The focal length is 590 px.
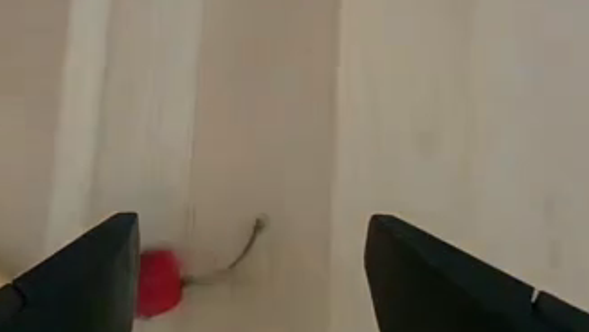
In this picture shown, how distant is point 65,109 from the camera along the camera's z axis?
0.642ft

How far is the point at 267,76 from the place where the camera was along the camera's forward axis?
20.7cm

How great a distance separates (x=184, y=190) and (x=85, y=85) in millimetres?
51

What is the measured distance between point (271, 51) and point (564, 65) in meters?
0.104

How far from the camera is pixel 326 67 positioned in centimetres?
21.0

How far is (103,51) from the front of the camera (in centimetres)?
20.0

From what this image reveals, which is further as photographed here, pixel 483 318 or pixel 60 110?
pixel 60 110

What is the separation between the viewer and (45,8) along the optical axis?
0.199 m

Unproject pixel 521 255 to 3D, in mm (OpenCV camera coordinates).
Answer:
(75, 30, 210)

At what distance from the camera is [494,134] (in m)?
0.215

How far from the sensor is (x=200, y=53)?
0.204 m

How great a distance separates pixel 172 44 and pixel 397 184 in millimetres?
93

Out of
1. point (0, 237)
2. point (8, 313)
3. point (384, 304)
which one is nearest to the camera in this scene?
point (8, 313)

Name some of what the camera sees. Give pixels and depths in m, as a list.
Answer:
- small red berry (159, 285): 0.183 m

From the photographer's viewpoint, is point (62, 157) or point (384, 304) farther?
point (62, 157)

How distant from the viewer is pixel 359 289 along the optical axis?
7.94 inches

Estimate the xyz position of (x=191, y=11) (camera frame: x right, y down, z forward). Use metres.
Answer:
(-0.037, -0.056, 0.206)

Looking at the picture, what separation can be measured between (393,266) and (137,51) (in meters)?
0.139
